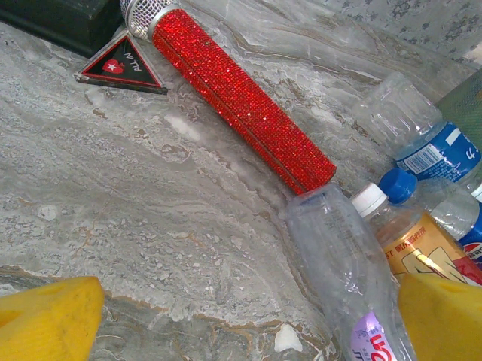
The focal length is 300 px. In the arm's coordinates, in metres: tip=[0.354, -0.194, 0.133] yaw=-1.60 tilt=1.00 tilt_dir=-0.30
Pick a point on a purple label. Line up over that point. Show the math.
Purple label: pixel (370, 346)
Where the gripper would land: (178, 315)
Gap right in the image: about 0.113 m
Gap up in the image: about -0.017 m
Image right, in the arm's axes = (cos(yaw), sin(yaw)) = (cos(-1.60), sin(-1.60)) = (-0.029, -1.000)
Image up, in the arm's axes = (-sin(yaw), cos(yaw)) = (1.000, -0.029)
Move = gap right * image right + gap up * image up = 0.113 * (-0.029, -1.000) + (-0.017) * (1.000, -0.029) = (-0.020, -0.113) m
New position = tip + move = (0.354, -0.194) + (-0.020, -0.113) = (0.334, -0.307) m
Length of the move = sqrt((-0.020)^2 + (-0.113)^2) = 0.115 m
Already lined up (within 0.02 m)? 0.115 >= 0.02, so no
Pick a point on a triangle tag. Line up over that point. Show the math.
Triangle tag: pixel (119, 65)
Where the gripper would land: (178, 315)
Gap right in the image: about -0.071 m
Gap up in the image: about 0.182 m
Image right, in the arm's axes = (cos(yaw), sin(yaw)) = (cos(-1.60), sin(-1.60)) = (-0.029, -1.000)
Image up, in the arm's axes = (-sin(yaw), cos(yaw)) = (1.000, -0.029)
Move = gap right * image right + gap up * image up = -0.071 * (-0.029, -1.000) + 0.182 * (1.000, -0.029) = (0.184, 0.066) m
New position = tip + move = (0.354, -0.194) + (0.184, 0.066) = (0.538, -0.128) m
Length of the move = sqrt(0.184^2 + 0.066^2) = 0.195 m
Already lined up (within 0.02 m)? 0.195 >= 0.02, so no
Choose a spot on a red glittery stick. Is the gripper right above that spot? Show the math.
Red glittery stick: pixel (216, 77)
Where the gripper would land: (178, 315)
Gap right in the image: about 0.003 m
Gap up in the image: about 0.171 m
Image right, in the arm's axes = (cos(yaw), sin(yaw)) = (cos(-1.60), sin(-1.60)) = (-0.029, -1.000)
Image up, in the arm's axes = (-sin(yaw), cos(yaw)) = (1.000, -0.029)
Move = gap right * image right + gap up * image up = 0.003 * (-0.029, -1.000) + 0.171 * (1.000, -0.029) = (0.171, -0.008) m
New position = tip + move = (0.354, -0.194) + (0.171, -0.008) = (0.525, -0.202) m
Length of the move = sqrt(0.171^2 + (-0.008)^2) = 0.171 m
Lined up (within 0.02 m)? 0.171 >= 0.02, so no
